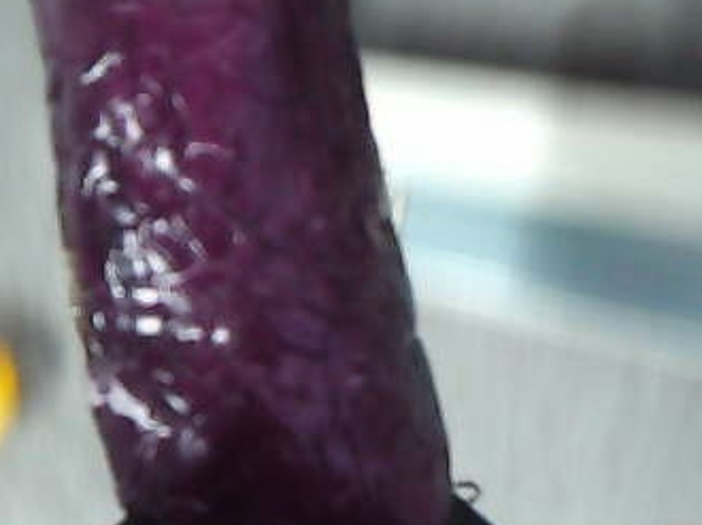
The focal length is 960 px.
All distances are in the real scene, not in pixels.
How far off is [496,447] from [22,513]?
16.5cm

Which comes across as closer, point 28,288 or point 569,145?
point 569,145

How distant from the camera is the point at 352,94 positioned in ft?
0.33

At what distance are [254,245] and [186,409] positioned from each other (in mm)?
18

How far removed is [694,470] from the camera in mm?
221

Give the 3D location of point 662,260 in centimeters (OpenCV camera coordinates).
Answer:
(7.1, 0.0, 22.4)

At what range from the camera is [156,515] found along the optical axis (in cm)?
10.2

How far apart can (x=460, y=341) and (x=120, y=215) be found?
161mm

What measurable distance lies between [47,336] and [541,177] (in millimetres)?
164

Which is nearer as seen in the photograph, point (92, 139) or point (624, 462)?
point (92, 139)

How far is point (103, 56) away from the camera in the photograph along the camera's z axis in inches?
3.65

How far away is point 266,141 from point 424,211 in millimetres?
158

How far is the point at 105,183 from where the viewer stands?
0.09 meters

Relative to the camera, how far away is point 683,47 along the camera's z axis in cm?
22.3

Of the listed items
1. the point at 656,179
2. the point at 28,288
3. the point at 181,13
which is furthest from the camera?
the point at 28,288

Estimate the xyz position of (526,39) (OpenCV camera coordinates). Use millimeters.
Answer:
(42, -54, 239)

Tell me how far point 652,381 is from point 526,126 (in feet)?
0.22

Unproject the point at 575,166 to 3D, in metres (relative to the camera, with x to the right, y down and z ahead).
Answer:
(0.053, -0.023, 0.233)

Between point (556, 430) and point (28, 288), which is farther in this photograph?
point (28, 288)

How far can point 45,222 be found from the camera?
0.30 metres

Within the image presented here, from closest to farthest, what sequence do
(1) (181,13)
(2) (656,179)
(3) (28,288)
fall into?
1. (1) (181,13)
2. (2) (656,179)
3. (3) (28,288)

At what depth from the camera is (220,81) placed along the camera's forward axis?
0.09 metres

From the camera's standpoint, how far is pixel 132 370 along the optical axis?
97 millimetres
